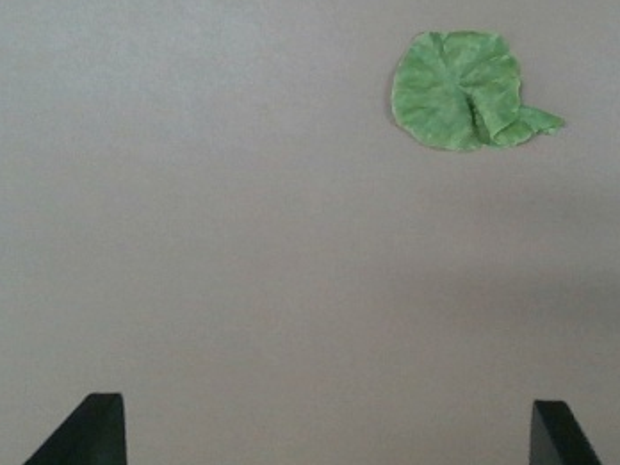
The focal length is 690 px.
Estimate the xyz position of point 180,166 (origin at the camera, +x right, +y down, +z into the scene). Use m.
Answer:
(-0.115, -0.060, 0.629)

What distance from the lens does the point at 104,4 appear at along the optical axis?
2.006 feet

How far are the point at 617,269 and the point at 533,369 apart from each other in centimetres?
11.9

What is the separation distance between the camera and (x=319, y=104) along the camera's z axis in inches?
23.95

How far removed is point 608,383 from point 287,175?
35.1cm

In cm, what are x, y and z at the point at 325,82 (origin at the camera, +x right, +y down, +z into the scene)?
(1.4, -13.3, 60.5)

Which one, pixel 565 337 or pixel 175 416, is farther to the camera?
pixel 175 416

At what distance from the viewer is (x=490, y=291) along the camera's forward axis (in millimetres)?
622

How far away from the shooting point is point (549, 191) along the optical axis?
23.70 inches

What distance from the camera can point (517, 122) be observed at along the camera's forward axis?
1.915 ft

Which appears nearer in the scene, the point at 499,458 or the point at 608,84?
the point at 608,84

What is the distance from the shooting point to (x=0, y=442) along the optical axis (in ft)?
2.264

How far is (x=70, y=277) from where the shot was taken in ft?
2.153

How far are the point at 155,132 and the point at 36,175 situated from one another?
11.6cm

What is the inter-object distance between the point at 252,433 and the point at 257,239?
0.183 meters

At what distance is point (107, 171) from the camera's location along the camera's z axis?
63.6cm

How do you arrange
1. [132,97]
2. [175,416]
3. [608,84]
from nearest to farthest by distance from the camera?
[608,84], [132,97], [175,416]

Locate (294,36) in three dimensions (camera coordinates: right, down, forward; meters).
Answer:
(-0.013, -0.173, 0.600)

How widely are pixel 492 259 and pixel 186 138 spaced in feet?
0.971

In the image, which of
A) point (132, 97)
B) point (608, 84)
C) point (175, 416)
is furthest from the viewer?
point (175, 416)

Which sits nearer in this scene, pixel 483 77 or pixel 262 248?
pixel 483 77

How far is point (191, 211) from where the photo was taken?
63.5 centimetres

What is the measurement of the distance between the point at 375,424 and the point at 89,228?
317mm
